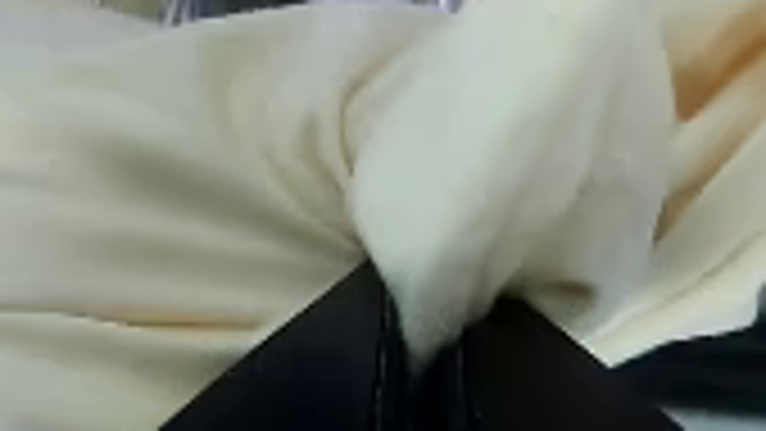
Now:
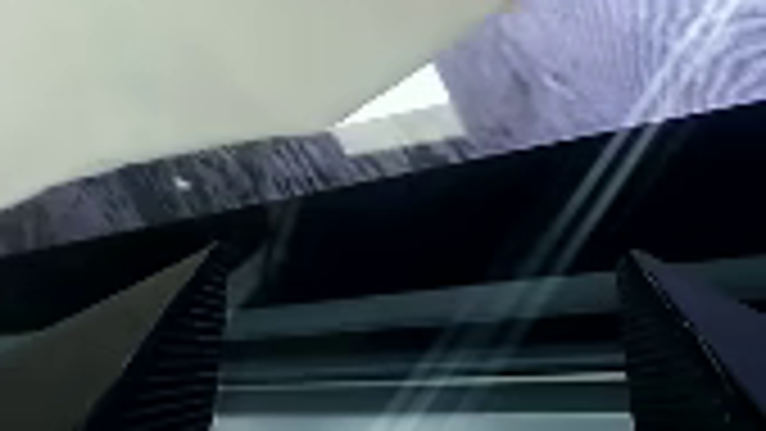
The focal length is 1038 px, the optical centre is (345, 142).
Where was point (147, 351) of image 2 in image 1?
on the gripper
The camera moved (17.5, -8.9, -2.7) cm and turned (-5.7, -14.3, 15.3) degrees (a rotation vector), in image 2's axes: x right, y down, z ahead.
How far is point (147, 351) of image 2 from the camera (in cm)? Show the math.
In image 1: it moves with the camera, so can't triangulate
Estimated depth ≈ 13.8 cm
